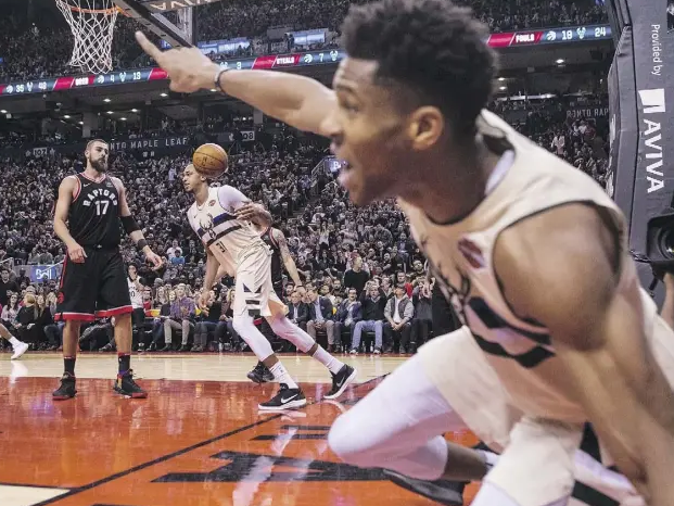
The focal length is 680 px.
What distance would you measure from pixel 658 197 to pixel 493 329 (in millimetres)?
3753

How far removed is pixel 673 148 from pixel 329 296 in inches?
280

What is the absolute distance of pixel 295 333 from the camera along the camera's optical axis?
528cm

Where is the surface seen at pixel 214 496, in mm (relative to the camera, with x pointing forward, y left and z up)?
(2499, 455, -903)

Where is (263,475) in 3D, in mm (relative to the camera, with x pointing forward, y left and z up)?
(2831, 310, -930)

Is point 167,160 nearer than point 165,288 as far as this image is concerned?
No

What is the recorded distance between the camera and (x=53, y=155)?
81.8 ft

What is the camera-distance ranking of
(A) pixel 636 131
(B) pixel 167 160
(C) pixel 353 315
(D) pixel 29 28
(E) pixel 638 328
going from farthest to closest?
(D) pixel 29 28 → (B) pixel 167 160 → (C) pixel 353 315 → (A) pixel 636 131 → (E) pixel 638 328

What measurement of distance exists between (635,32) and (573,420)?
4.03 m

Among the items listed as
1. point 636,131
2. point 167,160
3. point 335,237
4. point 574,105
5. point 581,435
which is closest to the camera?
point 581,435

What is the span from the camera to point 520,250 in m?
1.06

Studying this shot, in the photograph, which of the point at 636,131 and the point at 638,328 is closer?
the point at 638,328

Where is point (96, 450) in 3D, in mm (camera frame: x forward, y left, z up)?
(3351, 1203, -983)

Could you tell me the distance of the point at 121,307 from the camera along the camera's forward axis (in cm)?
519

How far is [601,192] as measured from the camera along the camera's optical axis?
1.16 meters

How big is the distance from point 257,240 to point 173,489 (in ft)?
9.35

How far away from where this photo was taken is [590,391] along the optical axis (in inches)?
41.1

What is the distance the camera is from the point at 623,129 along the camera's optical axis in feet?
15.4

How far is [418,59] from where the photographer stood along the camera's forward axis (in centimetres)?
120

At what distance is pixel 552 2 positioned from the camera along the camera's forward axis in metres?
21.9

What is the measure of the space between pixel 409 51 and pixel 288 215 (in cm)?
1715

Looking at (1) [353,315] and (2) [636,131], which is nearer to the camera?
(2) [636,131]

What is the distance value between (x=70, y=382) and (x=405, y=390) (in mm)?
4247
